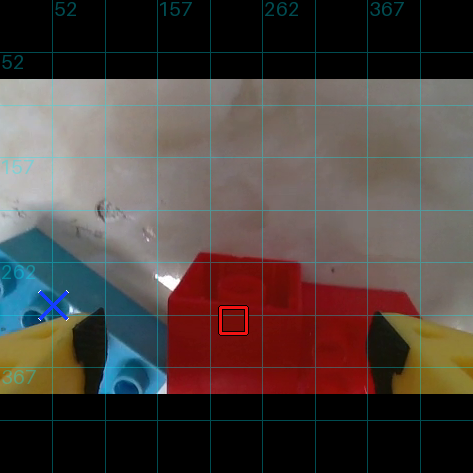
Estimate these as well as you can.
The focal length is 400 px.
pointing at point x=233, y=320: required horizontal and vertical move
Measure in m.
0.001 to the left, 0.005 up
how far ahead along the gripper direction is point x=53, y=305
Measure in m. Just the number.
0.018
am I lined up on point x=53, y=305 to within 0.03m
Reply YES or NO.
NO
